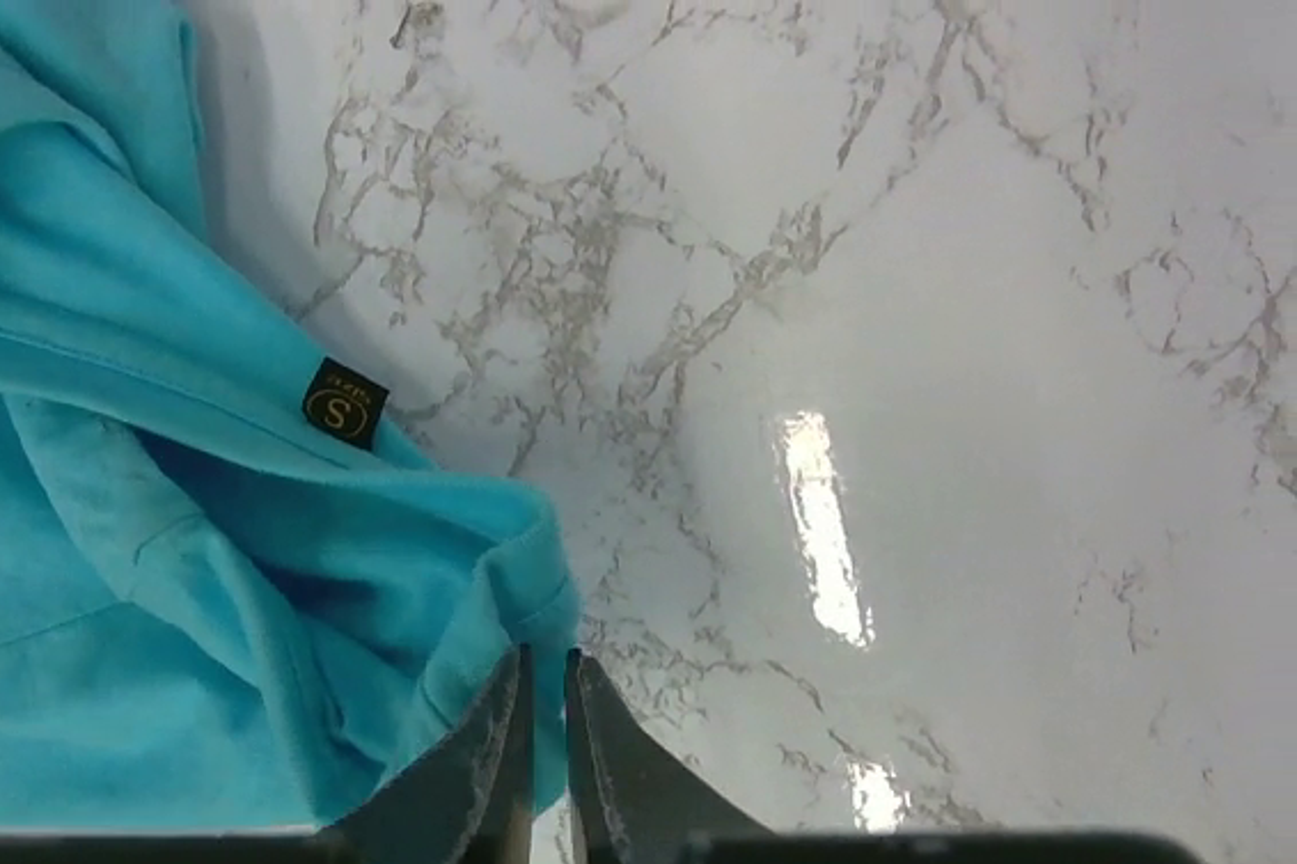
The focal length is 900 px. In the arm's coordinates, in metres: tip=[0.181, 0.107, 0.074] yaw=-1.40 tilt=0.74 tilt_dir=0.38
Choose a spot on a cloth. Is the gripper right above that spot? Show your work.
Cloth: pixel (134, 601)
Going straight down, the gripper lands at: (567, 649)
Offset right in the picture ≈ -0.092 m
Offset up in the picture ≈ 0.006 m
Picture right, in the arm's axes = (cos(yaw), sin(yaw)) = (cos(-1.40), sin(-1.40)) = (0.170, -0.985)
Picture up, in the arm's axes = (-sin(yaw), cos(yaw)) = (0.985, 0.170)
Move = offset right × picture right + offset up × picture up = -0.092 × (0.170, -0.985) + 0.006 × (0.985, 0.170) = (-0.010, 0.092) m
Target = tip + move = (0.181, 0.107) + (-0.010, 0.092) = (0.171, 0.199) m
Length of the move = √((-0.010)² + 0.092²) = 0.093 m
Lined up (within 0.02 m)? 0.093 ≥ 0.02, so no
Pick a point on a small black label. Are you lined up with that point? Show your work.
Small black label: pixel (342, 402)
Going straight down, the gripper lands at: (567, 649)
Offset right in the picture ≈ -0.056 m
Offset up in the picture ≈ 0.047 m
Picture right, in the arm's axes = (cos(yaw), sin(yaw)) = (cos(-1.40), sin(-1.40)) = (0.170, -0.985)
Picture up, in the arm's axes = (-sin(yaw), cos(yaw)) = (0.985, 0.170)
Move = offset right × picture right + offset up × picture up = -0.056 × (0.170, -0.985) + 0.047 × (0.985, 0.170) = (0.037, 0.063) m
Target = tip + move = (0.181, 0.107) + (0.037, 0.063) = (0.218, 0.170) m
Length of the move = √(0.037² + 0.063²) = 0.073 m
Lined up (within 0.02 m)? 0.073 ≥ 0.02, so no
